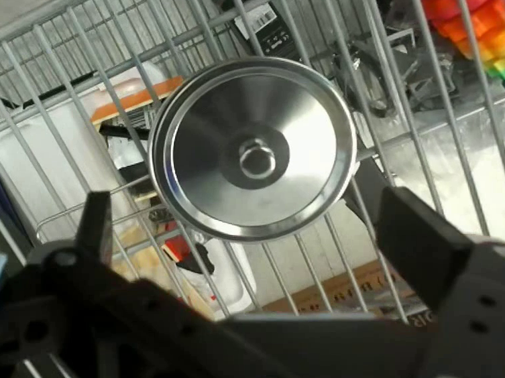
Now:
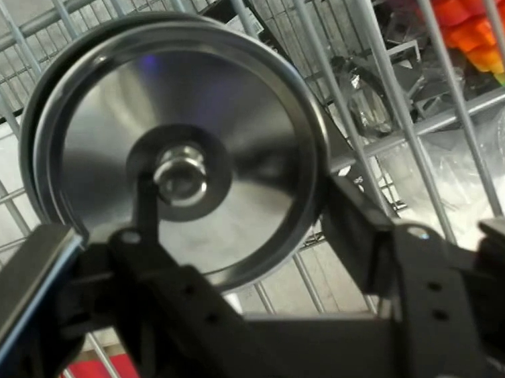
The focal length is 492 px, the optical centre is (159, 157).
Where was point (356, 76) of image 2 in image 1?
[357, 59]
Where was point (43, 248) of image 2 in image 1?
on the gripper
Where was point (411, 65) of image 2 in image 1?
[406, 50]
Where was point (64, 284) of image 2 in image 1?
on the gripper
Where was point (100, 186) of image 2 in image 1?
[200, 173]
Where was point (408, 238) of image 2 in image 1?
on the gripper
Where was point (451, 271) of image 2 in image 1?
on the gripper
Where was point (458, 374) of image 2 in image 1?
on the gripper
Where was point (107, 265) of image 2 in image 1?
on the gripper
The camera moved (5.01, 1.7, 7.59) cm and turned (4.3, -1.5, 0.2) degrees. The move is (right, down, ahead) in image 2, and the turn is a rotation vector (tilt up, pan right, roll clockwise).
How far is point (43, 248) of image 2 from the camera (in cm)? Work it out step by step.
Match in image 1: it moves with the camera, so can't triangulate
Estimated depth ≈ 11.7 cm
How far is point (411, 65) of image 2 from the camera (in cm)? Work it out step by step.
Match in image 1: (406, 50)
Lens distortion: small
With the camera's turn undone = (406, 50) rotated by (-4.3, 1.5, -0.2) degrees = (419, 86)
Shift in y = 86 - 65 = 21 px
Pixels from centre = 86 - 157 = -71 px
Depth = (focal length × move down - pixels from centre × move ahead) / shift = (492 × 1.7 - (-71) × 7.59) / 21 = (836.4 - (-538.89)) / 21 = 1375.29 / 21 = 65.5 cm
